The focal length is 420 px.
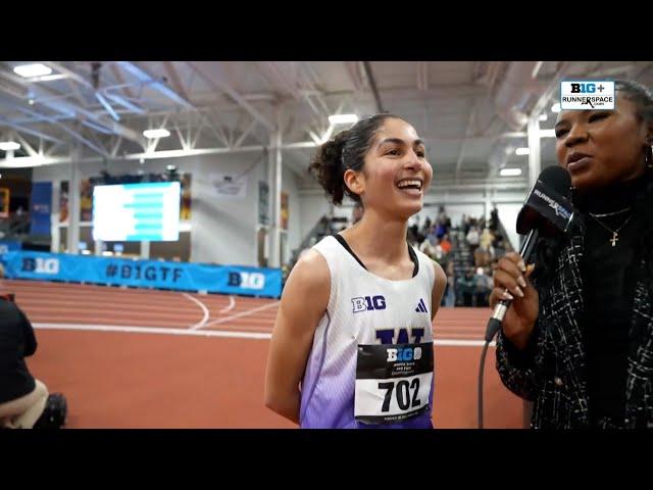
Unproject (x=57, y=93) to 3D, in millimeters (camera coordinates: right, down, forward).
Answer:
(-8129, -4581, 12742)

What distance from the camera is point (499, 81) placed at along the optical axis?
422 inches

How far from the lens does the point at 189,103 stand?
41.6ft

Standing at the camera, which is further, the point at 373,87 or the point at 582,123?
the point at 373,87

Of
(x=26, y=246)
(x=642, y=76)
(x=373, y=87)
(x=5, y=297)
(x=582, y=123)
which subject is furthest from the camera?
(x=26, y=246)

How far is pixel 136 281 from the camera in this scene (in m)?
13.0

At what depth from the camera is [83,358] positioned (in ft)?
17.9

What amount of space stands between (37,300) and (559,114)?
1179 cm

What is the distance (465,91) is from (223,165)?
9732 millimetres

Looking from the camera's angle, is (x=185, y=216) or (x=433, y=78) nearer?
(x=433, y=78)

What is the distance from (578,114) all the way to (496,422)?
2912mm

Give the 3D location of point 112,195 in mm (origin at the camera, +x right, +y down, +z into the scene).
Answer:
(-6855, -1587, 13516)

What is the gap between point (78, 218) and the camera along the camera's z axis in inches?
645

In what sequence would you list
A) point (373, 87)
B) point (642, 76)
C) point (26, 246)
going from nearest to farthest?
point (642, 76), point (373, 87), point (26, 246)

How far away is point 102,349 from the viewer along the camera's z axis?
591 centimetres

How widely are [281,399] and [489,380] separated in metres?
3.42

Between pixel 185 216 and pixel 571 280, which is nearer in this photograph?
pixel 571 280

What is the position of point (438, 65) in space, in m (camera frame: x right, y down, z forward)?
(3.01, -4.83, 11.36)

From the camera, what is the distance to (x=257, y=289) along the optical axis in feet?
42.3

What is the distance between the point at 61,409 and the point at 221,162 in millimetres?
14959

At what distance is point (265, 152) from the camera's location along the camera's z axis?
16.1m

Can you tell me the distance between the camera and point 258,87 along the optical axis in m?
13.4

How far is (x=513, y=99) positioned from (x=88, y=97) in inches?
501
